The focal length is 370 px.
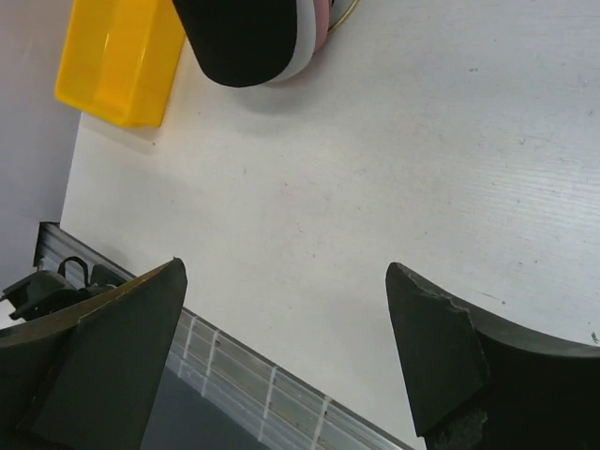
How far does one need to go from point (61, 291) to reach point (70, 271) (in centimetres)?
24.2

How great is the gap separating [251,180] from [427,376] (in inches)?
14.83

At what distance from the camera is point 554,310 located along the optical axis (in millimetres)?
278

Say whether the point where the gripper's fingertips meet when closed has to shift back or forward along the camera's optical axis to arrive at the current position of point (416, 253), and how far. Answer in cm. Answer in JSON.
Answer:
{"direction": "forward", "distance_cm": 18.9}

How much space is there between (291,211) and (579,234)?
0.871 feet

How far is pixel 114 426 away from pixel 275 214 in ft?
1.129

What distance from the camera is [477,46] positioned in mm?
316

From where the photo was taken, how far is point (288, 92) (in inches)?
16.87

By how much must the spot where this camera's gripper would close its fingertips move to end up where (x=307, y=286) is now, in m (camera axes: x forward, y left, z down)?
(0.252, -0.015, 0.044)

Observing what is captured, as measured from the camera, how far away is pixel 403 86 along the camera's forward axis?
35.2 centimetres

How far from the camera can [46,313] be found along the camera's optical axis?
0.467 metres

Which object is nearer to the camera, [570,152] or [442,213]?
[570,152]

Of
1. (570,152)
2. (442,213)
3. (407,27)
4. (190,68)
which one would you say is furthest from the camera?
(190,68)

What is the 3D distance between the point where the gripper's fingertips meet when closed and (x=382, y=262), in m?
0.224

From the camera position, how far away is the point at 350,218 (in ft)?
1.239

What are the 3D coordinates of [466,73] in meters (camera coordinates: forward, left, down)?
(0.320, -0.146, -0.138)

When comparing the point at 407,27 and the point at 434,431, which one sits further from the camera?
the point at 407,27

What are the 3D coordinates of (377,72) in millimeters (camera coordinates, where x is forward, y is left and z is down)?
(367, -77, -159)

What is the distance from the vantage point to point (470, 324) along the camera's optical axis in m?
0.084

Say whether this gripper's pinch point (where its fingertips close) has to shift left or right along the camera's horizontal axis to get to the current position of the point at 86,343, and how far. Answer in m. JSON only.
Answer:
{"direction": "left", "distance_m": 0.042}

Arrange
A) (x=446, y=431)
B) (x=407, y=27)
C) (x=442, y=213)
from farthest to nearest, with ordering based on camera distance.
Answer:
(x=407, y=27), (x=442, y=213), (x=446, y=431)

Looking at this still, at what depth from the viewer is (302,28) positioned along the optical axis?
333mm

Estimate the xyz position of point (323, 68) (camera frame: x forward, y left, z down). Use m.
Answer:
(0.403, -0.026, -0.178)

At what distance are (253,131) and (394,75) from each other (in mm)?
182

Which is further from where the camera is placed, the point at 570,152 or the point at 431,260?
the point at 431,260

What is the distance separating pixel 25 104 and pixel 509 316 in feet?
2.742

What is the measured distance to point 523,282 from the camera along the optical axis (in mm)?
290
